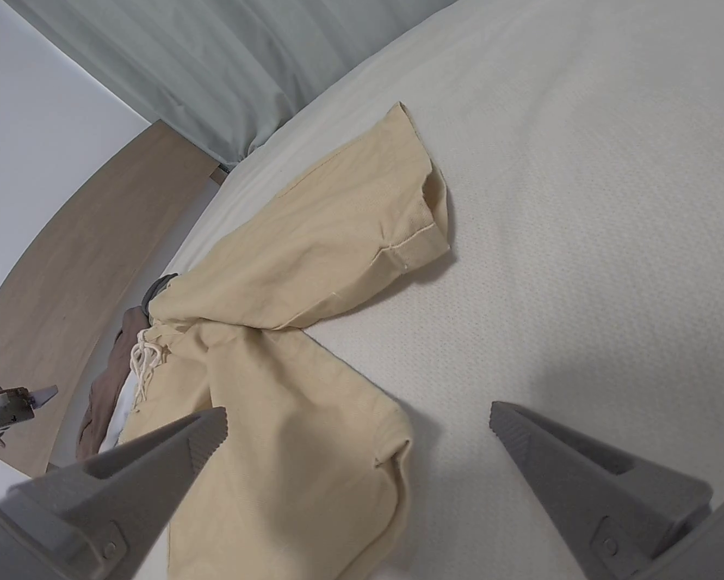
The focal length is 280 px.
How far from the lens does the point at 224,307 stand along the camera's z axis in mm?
181

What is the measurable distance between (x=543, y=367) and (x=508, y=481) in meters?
0.035

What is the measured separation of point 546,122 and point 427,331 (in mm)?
129

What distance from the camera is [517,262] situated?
10.0 centimetres

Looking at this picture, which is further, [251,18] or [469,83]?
[251,18]

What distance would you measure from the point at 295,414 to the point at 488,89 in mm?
255

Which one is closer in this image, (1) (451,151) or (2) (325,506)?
(2) (325,506)

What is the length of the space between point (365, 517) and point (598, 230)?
129 millimetres

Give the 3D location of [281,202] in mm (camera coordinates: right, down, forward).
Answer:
(-93, -100, 308)

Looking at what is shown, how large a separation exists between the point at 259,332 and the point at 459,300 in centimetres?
13.6

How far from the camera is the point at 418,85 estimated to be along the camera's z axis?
281mm

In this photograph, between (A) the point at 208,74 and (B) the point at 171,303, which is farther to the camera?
(A) the point at 208,74

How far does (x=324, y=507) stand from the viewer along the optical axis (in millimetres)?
92

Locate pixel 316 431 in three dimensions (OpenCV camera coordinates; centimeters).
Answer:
(-1.9, 6.0, 11.2)

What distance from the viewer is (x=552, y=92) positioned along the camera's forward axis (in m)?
0.128

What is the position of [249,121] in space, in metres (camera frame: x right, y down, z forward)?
(-0.503, -0.748, 1.077)

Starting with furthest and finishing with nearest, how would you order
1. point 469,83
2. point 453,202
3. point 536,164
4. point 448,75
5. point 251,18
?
point 251,18 → point 448,75 → point 469,83 → point 453,202 → point 536,164

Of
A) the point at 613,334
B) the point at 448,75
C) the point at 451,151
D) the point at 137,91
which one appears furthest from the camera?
the point at 137,91

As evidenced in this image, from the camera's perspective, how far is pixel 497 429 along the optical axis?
75 mm

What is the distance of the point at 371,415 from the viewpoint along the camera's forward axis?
0.105 m

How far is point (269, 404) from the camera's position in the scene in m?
0.132

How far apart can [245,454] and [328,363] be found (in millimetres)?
65

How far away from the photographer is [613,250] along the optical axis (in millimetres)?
75
